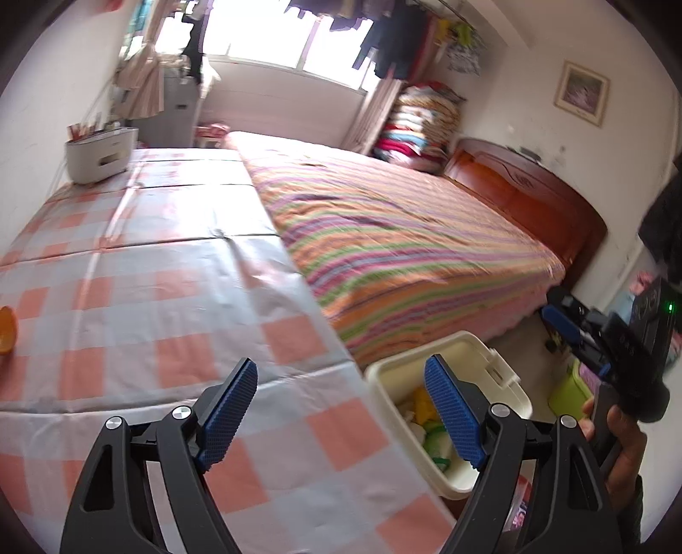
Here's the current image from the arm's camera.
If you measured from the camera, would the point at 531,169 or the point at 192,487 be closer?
The point at 192,487
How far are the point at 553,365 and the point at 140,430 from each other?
1.91 meters
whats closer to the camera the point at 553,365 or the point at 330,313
The point at 330,313
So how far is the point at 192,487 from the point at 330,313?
0.32 meters
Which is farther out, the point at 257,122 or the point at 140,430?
The point at 257,122
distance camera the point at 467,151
2.13 meters
